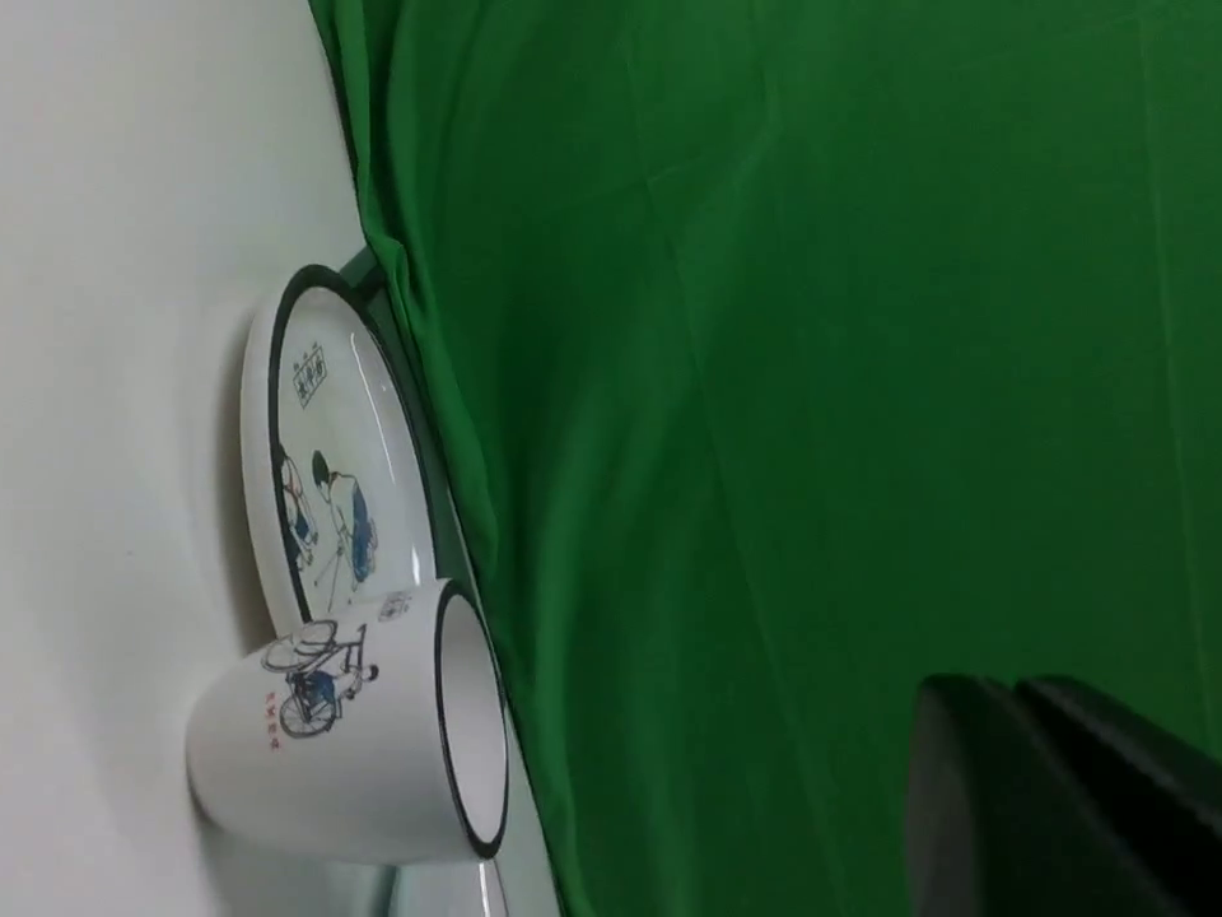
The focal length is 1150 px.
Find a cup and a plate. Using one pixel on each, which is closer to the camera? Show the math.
Cup: at (344, 740), depth ≈ 28.4 cm
Plate: at (339, 520), depth ≈ 48.3 cm
Comparison: 28.4 < 48.3
Answer: cup
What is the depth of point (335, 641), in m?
0.295
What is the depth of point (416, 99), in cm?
59.5
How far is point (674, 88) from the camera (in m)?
0.591
